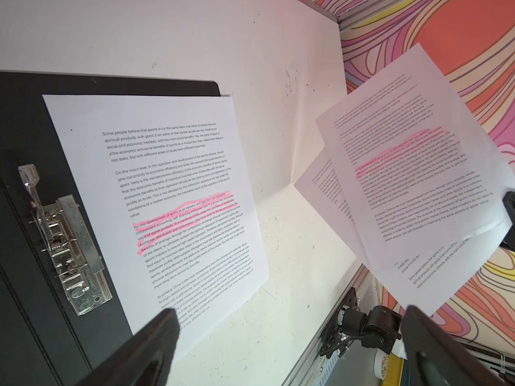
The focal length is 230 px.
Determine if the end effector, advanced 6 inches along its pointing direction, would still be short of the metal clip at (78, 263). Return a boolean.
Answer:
false
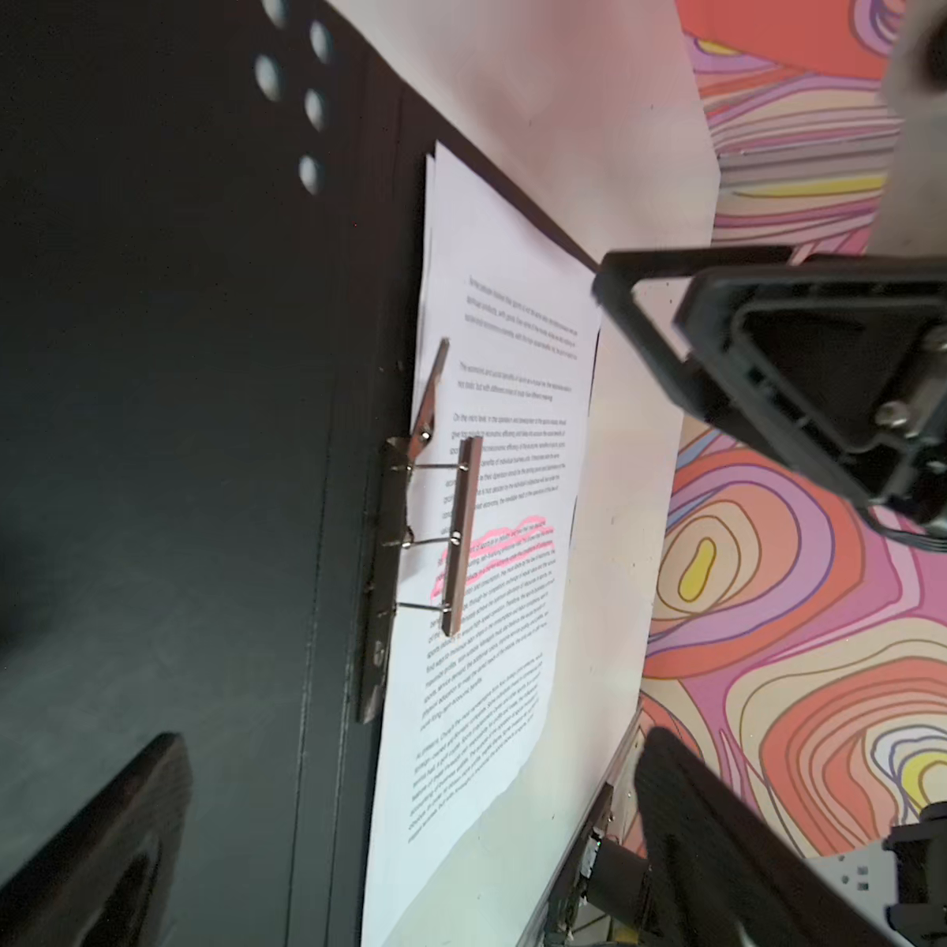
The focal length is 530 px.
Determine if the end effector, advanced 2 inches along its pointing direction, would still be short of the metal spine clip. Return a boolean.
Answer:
true
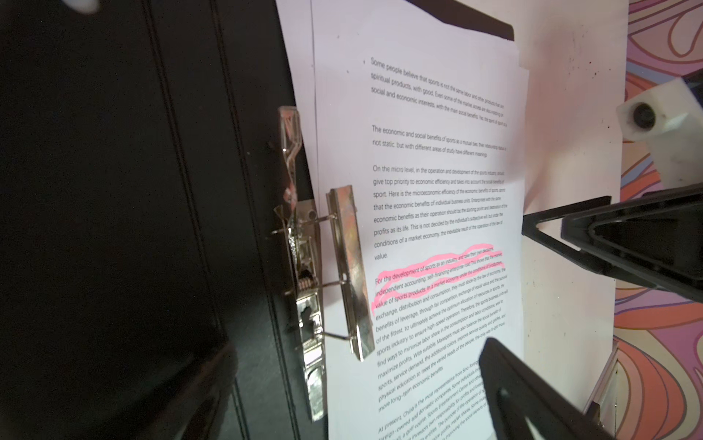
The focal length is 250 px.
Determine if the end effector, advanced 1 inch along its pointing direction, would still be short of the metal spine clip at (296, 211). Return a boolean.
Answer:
true
